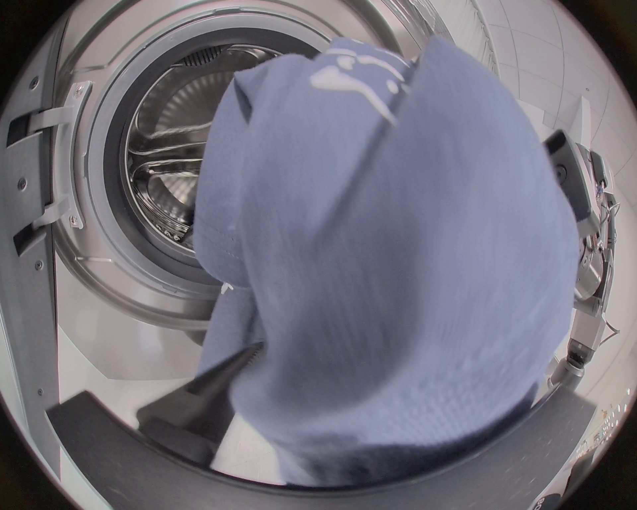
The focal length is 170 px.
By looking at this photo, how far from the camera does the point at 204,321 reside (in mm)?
226
